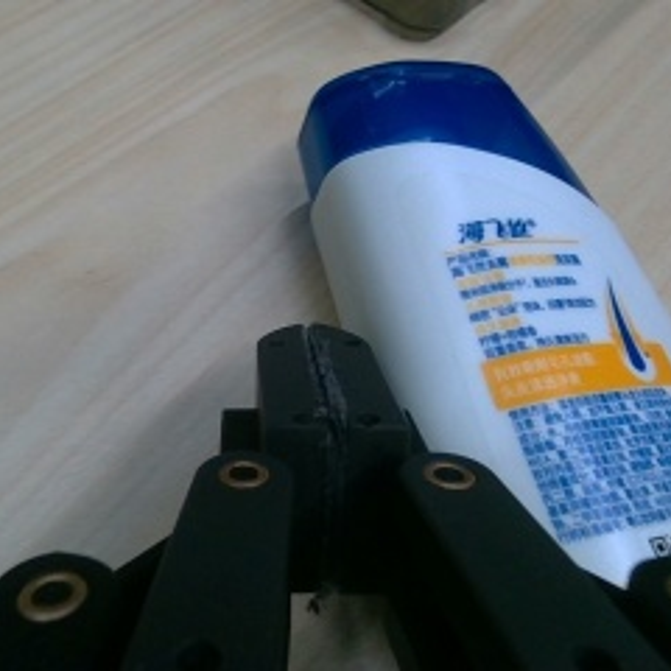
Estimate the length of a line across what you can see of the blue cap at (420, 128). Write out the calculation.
Actual span ≈ 4.6 cm
Edge pixels: (303, 130), (537, 128)
Span in pixels = √((537 − 303)² + (130 − 128)²) = 234 px
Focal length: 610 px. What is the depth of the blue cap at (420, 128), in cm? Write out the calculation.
Depth = focal length × actual span ÷ span in pixels = 610 × 4.6 ÷ 234 = 12.0 cm
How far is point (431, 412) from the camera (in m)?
0.09
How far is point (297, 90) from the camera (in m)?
0.16
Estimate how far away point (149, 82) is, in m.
0.16
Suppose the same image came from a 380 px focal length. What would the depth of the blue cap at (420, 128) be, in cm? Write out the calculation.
Depth = focal length × actual span ÷ span in pixels = 380 × 4.6 ÷ 234 = 7.5 cm
